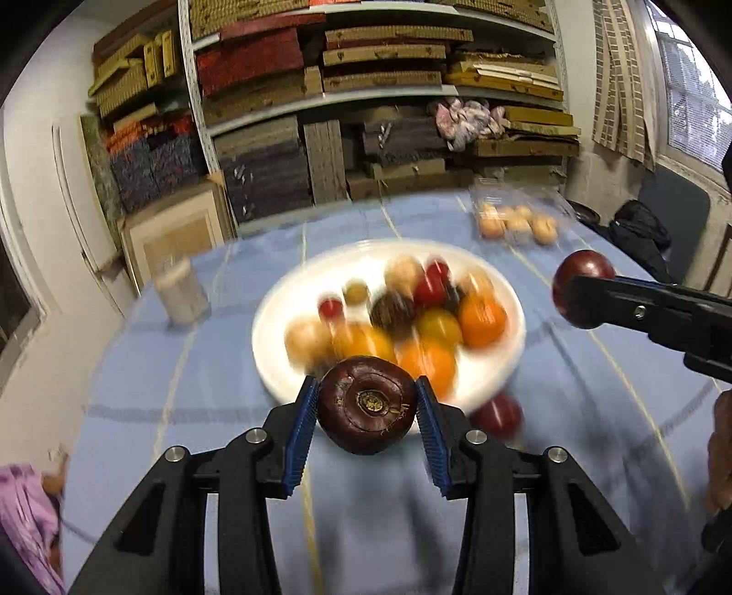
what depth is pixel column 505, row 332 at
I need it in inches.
8.7 in
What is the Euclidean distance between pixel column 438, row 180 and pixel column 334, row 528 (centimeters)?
137.5 cm
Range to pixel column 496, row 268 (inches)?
13.6 in
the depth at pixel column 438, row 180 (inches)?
48.1 in
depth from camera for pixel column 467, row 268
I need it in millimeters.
309 mm
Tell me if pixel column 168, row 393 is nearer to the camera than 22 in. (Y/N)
Y
